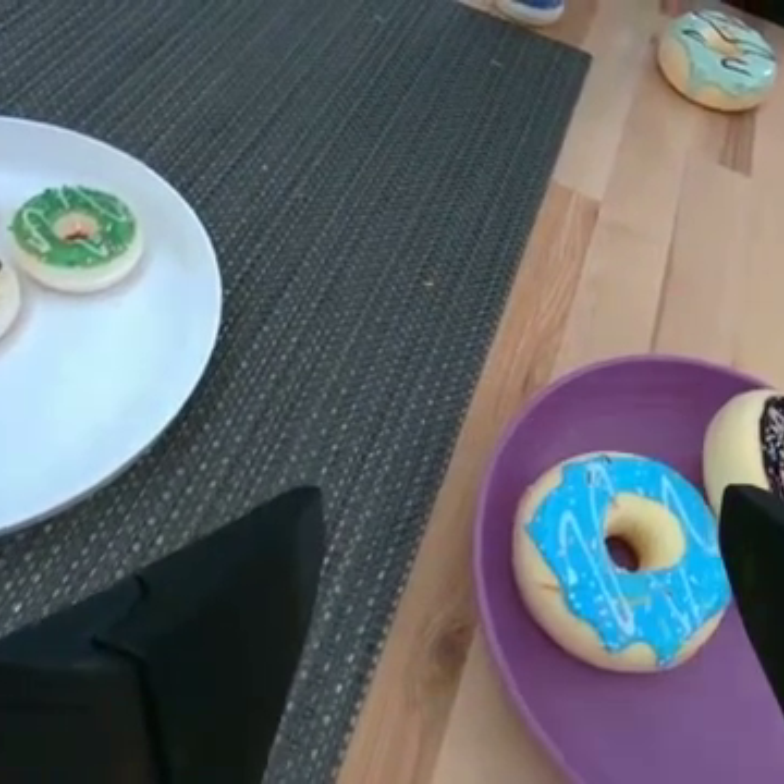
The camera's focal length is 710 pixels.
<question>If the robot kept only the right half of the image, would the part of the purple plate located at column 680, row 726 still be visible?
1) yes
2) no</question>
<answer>1</answer>
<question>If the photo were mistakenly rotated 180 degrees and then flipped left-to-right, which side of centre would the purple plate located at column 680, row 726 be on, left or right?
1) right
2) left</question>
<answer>1</answer>
